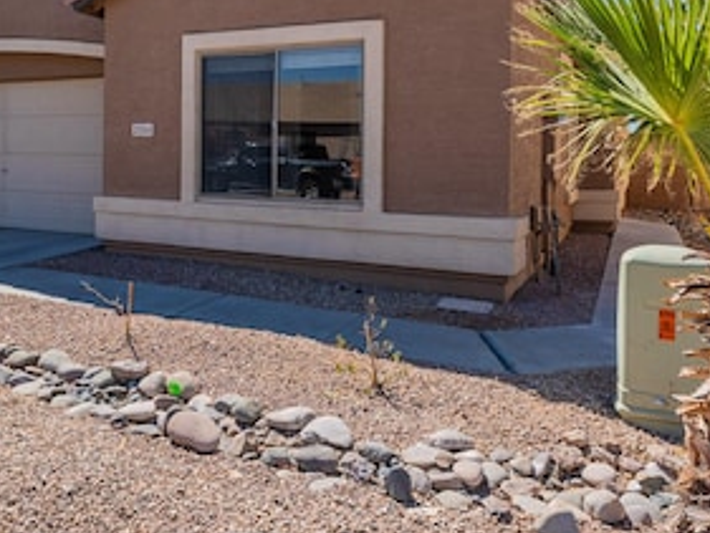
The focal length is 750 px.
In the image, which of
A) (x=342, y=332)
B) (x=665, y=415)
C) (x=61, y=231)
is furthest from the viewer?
(x=61, y=231)

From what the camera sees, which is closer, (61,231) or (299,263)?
(299,263)

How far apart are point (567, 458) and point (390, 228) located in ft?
14.4

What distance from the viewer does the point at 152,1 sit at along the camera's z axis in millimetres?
9499

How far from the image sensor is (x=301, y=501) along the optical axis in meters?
3.91

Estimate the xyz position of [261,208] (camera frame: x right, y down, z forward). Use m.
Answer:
(-1.18, -0.74, 9.28)

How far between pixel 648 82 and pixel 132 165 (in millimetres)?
7984

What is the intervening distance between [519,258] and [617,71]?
526cm

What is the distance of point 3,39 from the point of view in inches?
456

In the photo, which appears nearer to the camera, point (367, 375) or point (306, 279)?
point (367, 375)

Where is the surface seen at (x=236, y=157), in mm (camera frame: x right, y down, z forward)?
(-1541, -1406, 9472)

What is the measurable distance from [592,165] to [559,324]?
662cm

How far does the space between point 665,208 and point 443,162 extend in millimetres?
12131

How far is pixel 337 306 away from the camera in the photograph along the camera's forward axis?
323 inches

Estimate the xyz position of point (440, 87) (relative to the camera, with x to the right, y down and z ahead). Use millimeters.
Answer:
(923, -1989, 8264)

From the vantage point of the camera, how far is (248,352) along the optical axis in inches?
249

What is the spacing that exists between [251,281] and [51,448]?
4.86 meters

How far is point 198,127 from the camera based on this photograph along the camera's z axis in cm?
952

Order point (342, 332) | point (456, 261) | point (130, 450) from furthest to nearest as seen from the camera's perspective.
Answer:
point (456, 261) → point (342, 332) → point (130, 450)

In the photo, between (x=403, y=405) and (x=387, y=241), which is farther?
(x=387, y=241)

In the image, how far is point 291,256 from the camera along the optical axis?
9285 mm

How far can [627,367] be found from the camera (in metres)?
5.48

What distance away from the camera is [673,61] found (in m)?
3.26
